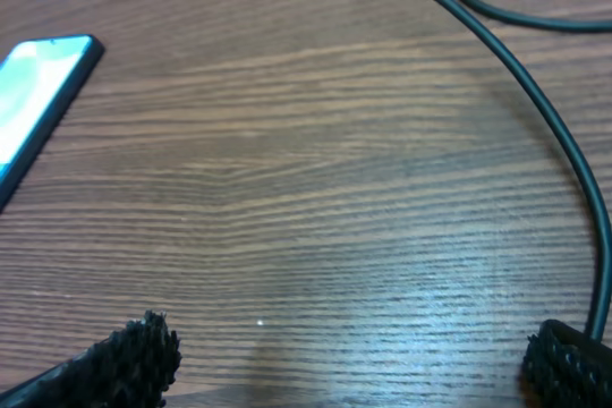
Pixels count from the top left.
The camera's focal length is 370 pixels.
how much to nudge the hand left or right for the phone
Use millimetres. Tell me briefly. Just about 202 mm left.
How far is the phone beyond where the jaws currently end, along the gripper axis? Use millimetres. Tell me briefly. Around 178 mm forward.
